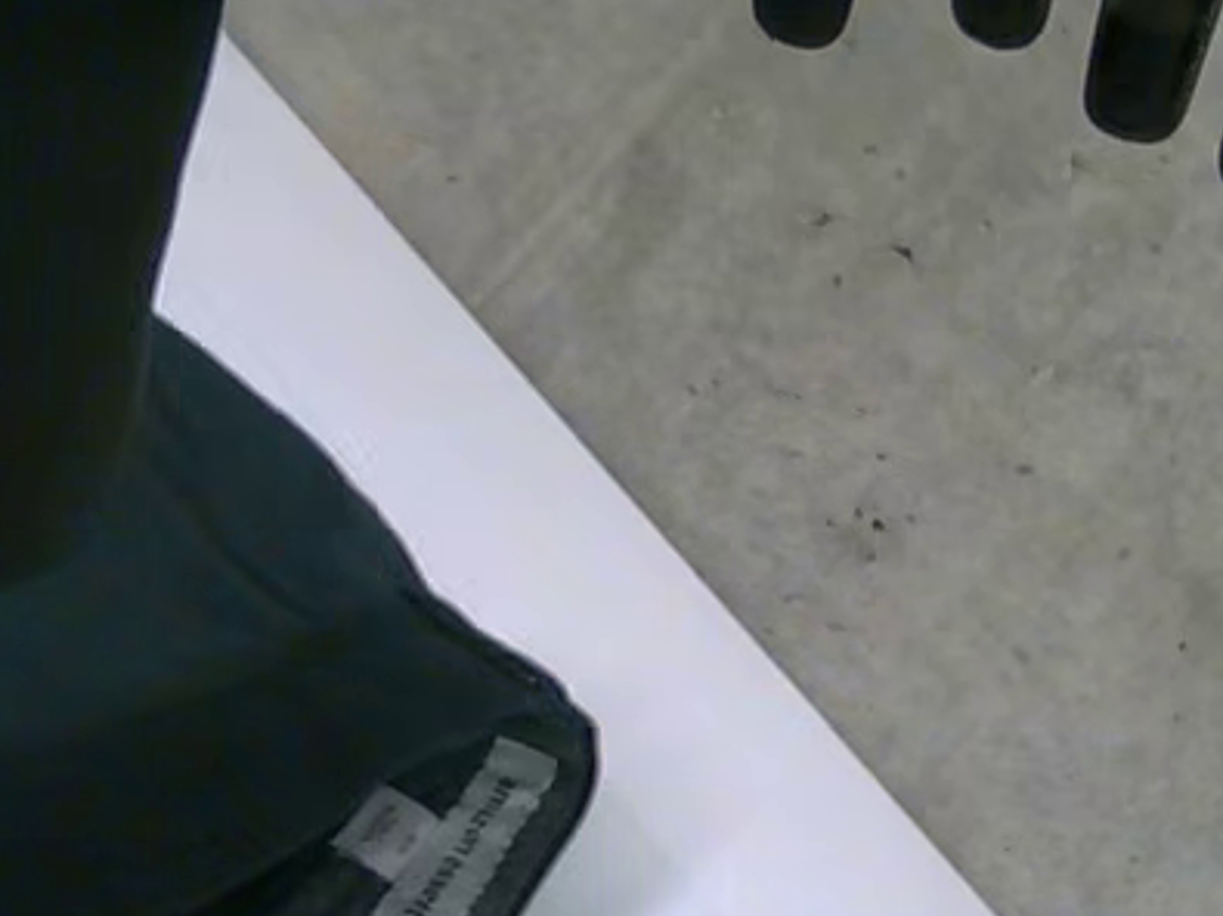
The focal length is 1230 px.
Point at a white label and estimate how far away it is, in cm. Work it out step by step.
Position in the image: (419, 914)
Opposite edges: (420, 845), (482, 891)
Span in pixels = √((482 - 420)² + (891 - 845)²) = 77 px
True span ≈ 1.8 cm
Depth = focal length · true span / span in pixels = 1230 · 1.8 / 77 = 28.8 cm
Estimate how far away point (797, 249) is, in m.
0.534
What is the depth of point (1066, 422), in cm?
50.3
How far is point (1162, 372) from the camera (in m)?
0.489
